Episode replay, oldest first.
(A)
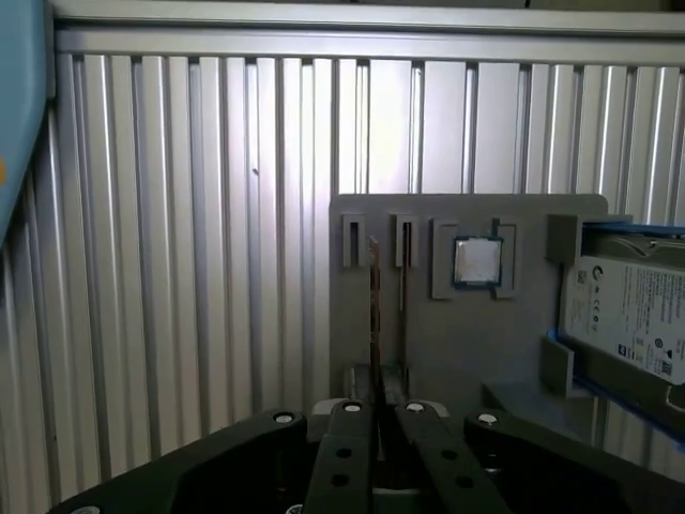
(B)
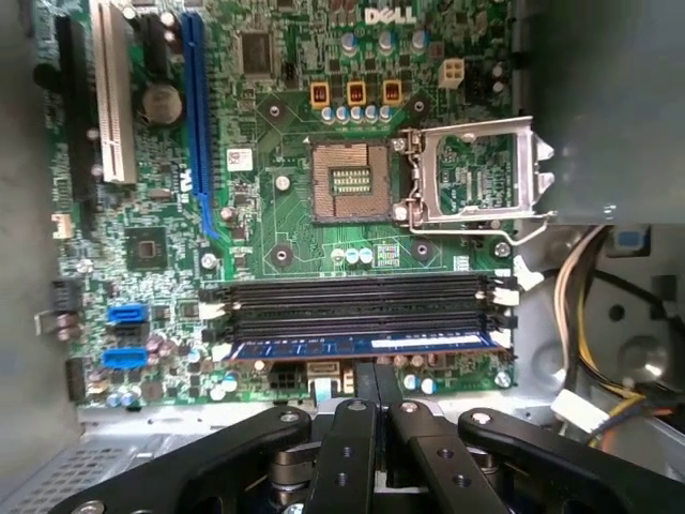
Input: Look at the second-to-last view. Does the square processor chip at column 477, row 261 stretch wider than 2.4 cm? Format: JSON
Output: {"result": true}
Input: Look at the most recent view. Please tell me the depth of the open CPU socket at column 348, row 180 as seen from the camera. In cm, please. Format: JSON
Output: {"result_cm": 22}
